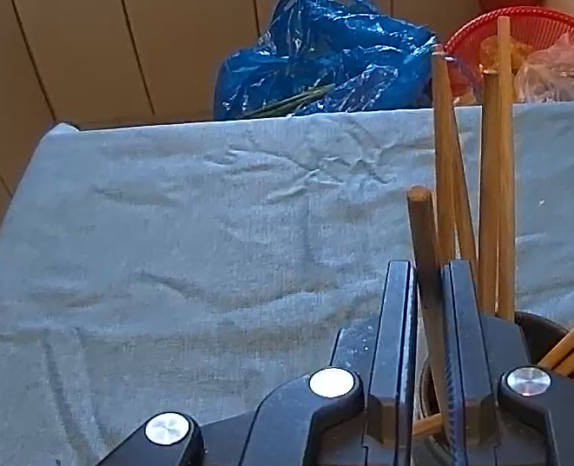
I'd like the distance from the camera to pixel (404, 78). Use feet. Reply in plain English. I'd say 2.0 feet.
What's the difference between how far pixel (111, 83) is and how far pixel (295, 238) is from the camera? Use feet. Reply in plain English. Looks like 3.6 feet.
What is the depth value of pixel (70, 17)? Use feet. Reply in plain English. 4.4 feet, roughly.
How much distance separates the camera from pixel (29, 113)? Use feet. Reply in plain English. About 4.8 feet from the camera.
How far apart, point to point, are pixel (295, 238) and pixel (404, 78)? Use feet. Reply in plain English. Straight line: 1.0 feet.
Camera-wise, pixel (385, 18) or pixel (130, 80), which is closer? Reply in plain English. Pixel (385, 18) is closer.
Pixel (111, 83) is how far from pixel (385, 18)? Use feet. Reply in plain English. 3.4 feet
